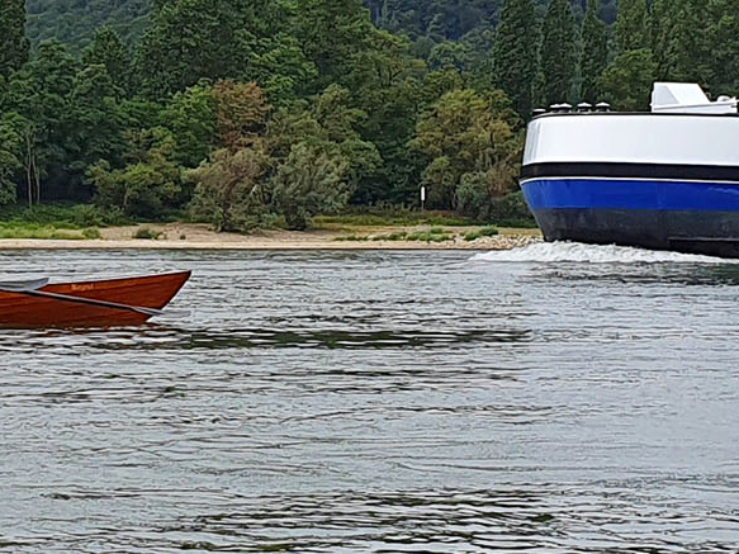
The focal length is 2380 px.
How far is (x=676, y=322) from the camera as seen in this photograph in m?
35.2

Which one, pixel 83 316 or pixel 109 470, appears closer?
pixel 109 470

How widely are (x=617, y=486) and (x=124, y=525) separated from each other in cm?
391

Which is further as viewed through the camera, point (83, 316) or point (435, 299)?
point (435, 299)

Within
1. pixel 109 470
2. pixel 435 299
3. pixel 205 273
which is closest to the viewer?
pixel 109 470

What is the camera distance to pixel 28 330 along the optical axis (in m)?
31.7

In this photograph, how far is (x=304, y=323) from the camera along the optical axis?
35.9m

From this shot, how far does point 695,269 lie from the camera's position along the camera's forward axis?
52.5m

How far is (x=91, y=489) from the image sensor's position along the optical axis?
52.3ft

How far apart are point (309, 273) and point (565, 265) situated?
7649mm

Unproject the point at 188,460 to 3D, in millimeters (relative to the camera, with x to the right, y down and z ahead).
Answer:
(-1348, 1365, 17714)

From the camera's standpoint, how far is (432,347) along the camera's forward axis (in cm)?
3047

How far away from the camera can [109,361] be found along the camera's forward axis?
1057 inches

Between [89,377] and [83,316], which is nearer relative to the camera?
[89,377]

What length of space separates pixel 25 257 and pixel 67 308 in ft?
132

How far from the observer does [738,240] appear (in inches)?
1932

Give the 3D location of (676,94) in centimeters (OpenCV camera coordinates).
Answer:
(635, -385, 5109)

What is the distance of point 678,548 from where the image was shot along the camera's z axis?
14.0m

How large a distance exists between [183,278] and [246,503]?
16.9 metres

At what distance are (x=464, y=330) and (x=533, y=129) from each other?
18.9m

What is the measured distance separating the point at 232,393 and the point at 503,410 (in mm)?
2851

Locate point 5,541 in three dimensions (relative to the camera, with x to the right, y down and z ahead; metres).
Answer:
(-2.09, 1.53, 13.65)

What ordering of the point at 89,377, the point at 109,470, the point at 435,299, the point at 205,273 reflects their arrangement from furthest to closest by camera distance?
the point at 205,273
the point at 435,299
the point at 89,377
the point at 109,470
